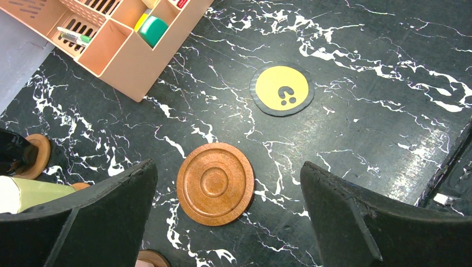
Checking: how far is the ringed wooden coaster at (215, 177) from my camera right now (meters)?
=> 0.324
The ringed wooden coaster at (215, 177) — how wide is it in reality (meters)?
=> 0.107
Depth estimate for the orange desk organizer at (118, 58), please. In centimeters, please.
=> 33.8
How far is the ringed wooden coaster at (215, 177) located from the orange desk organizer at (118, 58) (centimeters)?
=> 21.7
